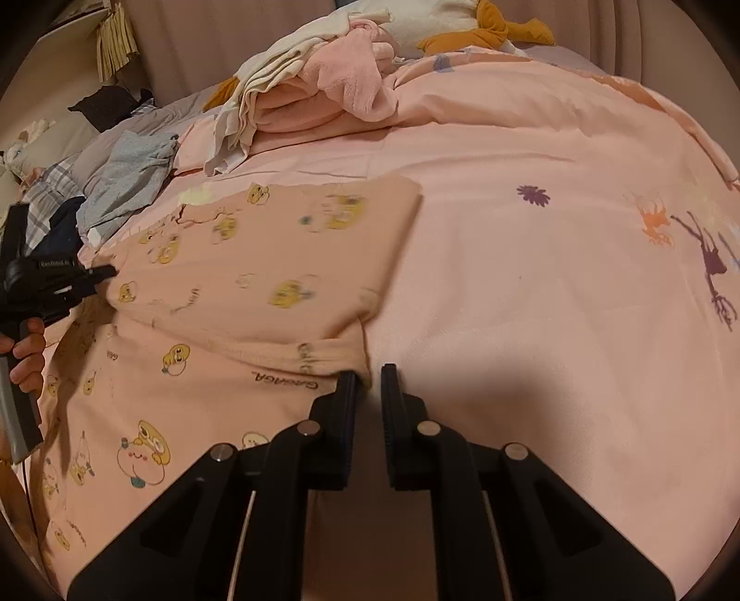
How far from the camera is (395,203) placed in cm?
18.5

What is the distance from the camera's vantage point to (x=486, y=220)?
0.164m

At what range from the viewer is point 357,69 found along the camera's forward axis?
0.691ft

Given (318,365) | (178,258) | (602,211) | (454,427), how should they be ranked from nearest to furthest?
1. (454,427)
2. (318,365)
3. (602,211)
4. (178,258)

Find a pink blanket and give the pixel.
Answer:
(323, 93)

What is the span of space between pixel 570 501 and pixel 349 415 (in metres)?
0.074

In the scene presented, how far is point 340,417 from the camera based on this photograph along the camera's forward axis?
8.7 cm

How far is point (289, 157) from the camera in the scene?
0.269m

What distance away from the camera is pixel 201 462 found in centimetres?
6.1

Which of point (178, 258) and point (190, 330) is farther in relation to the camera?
point (178, 258)

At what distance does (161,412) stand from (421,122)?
0.364 meters

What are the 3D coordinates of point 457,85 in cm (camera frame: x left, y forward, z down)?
(-10.4, 25.8, -26.2)

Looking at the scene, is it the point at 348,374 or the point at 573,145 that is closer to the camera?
the point at 348,374

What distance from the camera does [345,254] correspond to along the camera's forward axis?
17.0 centimetres

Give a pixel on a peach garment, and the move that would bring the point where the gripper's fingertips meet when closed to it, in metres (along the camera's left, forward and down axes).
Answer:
[258,277], offset (0.075, 0.046, -0.053)

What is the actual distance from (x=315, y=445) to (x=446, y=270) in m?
0.109

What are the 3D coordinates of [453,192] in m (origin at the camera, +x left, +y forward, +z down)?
(-0.059, 0.186, -0.078)

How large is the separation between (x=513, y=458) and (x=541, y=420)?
3.8 centimetres

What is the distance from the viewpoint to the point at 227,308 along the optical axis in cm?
16.4
